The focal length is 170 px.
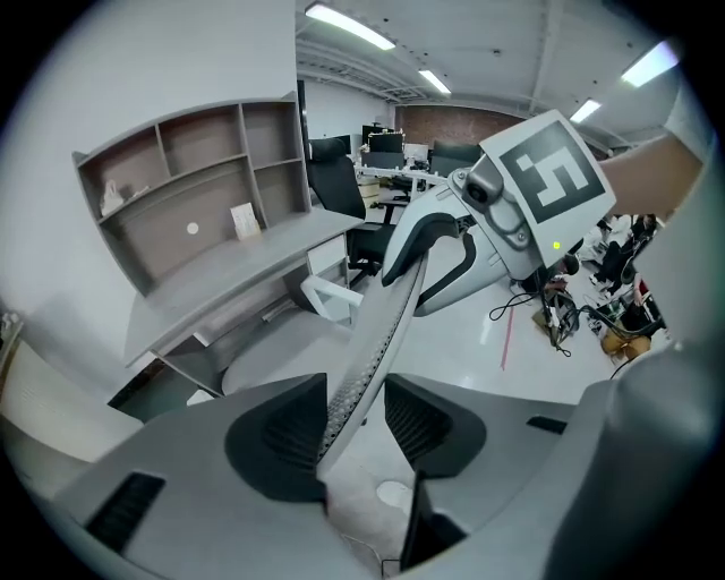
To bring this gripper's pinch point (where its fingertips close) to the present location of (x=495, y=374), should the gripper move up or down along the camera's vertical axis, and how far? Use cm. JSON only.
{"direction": "down", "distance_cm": 48.9}

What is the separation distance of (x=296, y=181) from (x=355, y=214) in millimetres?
565

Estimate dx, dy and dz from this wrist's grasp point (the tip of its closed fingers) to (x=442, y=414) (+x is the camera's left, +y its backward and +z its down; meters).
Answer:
(-0.025, 0.055, -0.004)

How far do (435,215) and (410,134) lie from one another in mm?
6186

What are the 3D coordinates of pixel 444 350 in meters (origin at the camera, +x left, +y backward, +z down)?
(-0.554, -1.012, 0.399)

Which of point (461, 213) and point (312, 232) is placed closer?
point (461, 213)

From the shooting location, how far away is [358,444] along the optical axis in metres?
0.64

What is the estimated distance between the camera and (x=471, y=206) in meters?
0.12

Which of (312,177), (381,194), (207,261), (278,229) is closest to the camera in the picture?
(207,261)

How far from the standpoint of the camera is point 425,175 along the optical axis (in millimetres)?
1989

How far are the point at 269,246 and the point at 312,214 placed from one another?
341mm

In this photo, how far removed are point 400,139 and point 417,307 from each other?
290.1 cm

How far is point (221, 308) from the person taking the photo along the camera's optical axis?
0.44 metres

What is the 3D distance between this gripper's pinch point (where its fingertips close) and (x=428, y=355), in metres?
1.05

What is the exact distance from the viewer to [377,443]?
0.64 meters

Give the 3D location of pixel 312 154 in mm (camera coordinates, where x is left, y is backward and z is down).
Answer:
(299, -886, -850)

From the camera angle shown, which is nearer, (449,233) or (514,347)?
(449,233)

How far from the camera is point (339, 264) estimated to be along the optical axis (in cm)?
87.0

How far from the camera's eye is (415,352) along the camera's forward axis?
3.333 ft

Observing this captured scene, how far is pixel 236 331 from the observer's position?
0.80m

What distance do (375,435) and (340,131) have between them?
5116 millimetres

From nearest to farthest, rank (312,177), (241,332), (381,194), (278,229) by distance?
(278,229) < (241,332) < (312,177) < (381,194)

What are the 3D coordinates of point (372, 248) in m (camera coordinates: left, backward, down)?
(-0.077, -1.050, -0.258)

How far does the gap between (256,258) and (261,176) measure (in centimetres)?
49.0

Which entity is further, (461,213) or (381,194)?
(381,194)

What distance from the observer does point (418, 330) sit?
1138mm

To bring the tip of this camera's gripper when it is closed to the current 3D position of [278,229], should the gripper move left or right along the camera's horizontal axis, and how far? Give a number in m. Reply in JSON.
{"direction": "left", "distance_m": 0.379}
